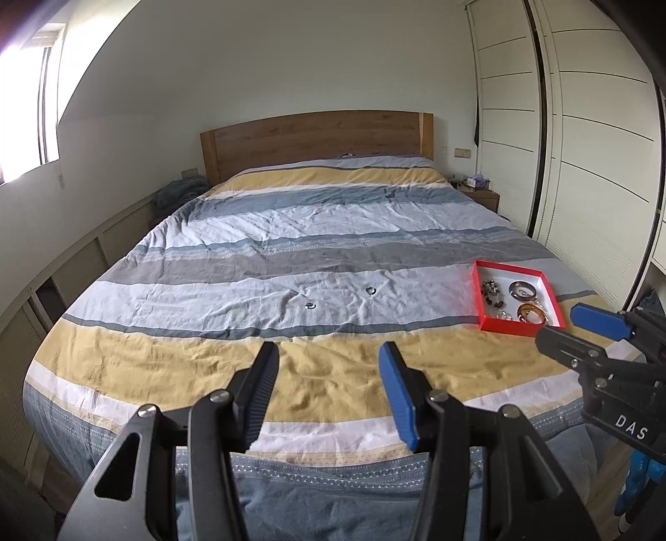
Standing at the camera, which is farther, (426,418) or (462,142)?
(462,142)

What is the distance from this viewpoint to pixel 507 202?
157.9cm

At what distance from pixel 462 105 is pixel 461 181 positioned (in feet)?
2.342

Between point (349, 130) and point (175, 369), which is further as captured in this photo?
point (349, 130)

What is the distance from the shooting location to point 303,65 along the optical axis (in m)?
1.442

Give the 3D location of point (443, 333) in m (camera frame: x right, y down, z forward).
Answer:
(0.210, 0.098, 0.430)

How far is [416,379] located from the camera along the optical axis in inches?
3.64

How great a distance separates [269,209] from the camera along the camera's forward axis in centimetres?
112.1

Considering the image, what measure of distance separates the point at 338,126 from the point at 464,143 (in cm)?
113.1

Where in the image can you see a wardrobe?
(583, 125)

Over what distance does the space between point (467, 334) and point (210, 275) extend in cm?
63.9

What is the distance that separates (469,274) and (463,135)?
6.258 ft

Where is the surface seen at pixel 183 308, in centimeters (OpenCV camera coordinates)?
(-34.0, 6.7, 52.6)

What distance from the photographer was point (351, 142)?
1749 mm

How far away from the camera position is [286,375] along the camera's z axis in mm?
375

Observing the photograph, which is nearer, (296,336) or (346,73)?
(296,336)

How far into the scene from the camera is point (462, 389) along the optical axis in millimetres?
327

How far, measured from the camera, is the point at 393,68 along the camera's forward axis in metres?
1.460
